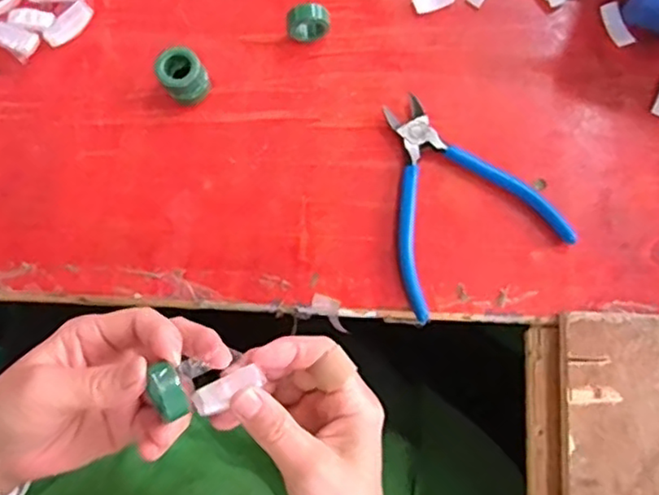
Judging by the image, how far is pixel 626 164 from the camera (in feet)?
1.45

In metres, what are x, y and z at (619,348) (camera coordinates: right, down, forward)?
(0.184, 0.064, 0.402)

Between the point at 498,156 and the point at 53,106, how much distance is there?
32.3cm

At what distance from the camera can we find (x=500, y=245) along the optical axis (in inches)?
17.03

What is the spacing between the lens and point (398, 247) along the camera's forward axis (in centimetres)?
42.9

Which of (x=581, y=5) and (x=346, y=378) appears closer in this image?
(x=346, y=378)

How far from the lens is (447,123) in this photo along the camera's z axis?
1.490 feet

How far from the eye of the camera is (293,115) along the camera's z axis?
0.45 meters

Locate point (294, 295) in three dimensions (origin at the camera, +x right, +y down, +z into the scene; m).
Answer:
(-0.024, 0.033, 0.428)

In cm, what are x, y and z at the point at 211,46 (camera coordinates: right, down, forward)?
(-8.7, -14.8, 46.7)

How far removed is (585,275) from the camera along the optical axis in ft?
1.41

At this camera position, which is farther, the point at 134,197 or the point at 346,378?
the point at 134,197

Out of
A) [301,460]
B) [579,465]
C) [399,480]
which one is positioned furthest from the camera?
[399,480]

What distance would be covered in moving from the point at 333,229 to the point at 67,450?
211 mm

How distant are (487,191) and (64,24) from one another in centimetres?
32.7

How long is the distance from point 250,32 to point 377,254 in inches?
7.52

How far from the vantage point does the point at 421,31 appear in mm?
466

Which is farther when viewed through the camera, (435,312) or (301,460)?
(435,312)

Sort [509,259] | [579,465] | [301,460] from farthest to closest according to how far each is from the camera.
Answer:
[509,259], [579,465], [301,460]

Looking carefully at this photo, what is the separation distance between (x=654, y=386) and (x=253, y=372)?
252mm

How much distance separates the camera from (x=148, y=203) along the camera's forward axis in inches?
17.50

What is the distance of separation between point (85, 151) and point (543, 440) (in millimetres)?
370

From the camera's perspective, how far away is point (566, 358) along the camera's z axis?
40.5 cm
